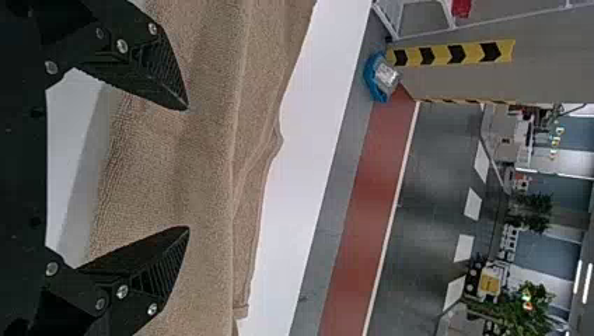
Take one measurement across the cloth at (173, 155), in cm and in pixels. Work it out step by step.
Physical span ≈ 14.9 cm
Edges: (109, 141), (265, 175)
Span in pixels = √((265 − 109)² + (175 − 141)²) = 160 px
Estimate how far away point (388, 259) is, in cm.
301.1
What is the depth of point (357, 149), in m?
2.158
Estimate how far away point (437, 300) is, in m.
5.224
